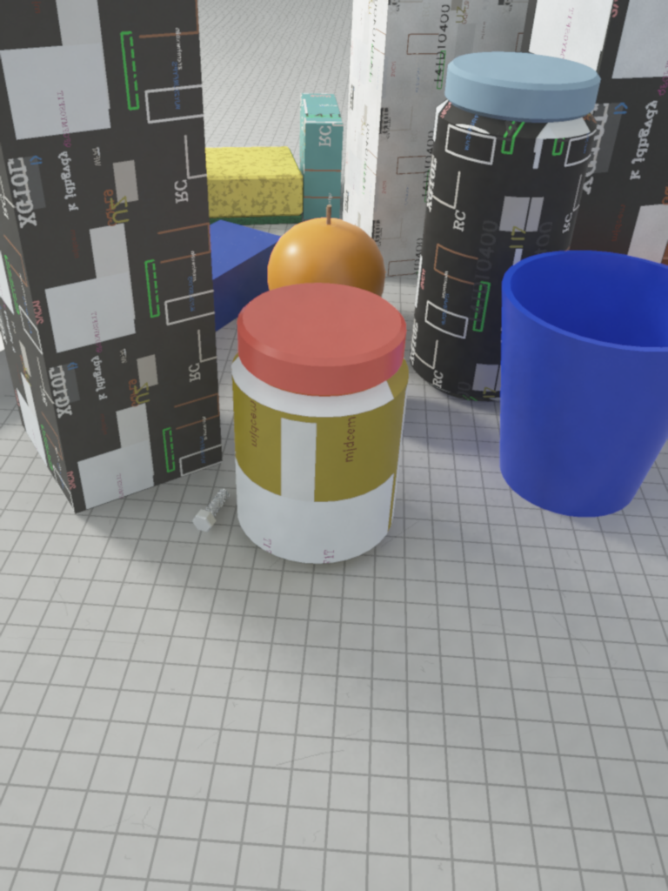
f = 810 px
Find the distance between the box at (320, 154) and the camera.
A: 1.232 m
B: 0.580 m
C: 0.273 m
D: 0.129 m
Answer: B
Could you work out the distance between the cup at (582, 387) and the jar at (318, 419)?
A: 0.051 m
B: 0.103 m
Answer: B
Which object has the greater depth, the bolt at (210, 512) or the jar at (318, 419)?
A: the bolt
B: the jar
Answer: A
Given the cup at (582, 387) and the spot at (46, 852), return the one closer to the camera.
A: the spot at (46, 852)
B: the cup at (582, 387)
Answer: A
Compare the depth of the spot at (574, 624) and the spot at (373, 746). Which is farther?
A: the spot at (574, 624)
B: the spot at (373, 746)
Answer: A
